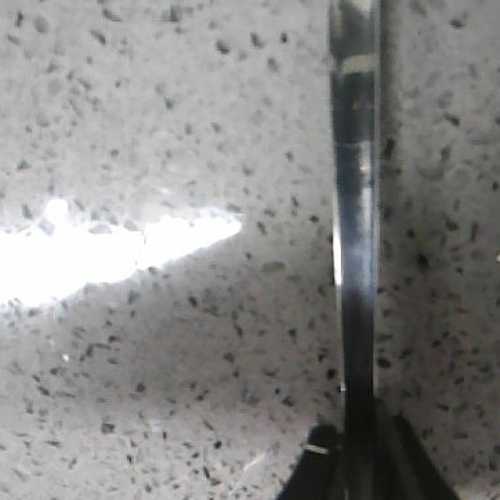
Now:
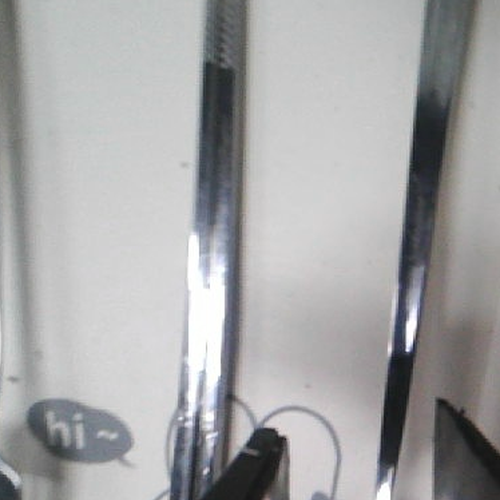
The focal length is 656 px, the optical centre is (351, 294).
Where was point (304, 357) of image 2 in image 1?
out of view
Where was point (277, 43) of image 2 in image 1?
out of view
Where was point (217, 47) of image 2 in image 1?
out of view
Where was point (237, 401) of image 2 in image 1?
out of view
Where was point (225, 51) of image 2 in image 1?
out of view
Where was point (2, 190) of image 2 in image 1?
out of view
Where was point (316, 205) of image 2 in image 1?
out of view
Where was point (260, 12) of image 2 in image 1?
out of view
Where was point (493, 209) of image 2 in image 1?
out of view
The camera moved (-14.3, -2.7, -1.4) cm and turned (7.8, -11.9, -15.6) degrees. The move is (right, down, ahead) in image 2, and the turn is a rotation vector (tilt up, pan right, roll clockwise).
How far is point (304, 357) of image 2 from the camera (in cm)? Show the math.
In image 1: out of view, so can't triangulate
Depth ≈ 16.4 cm
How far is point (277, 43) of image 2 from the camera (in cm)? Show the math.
In image 1: out of view, so can't triangulate
Depth ≈ 15.1 cm
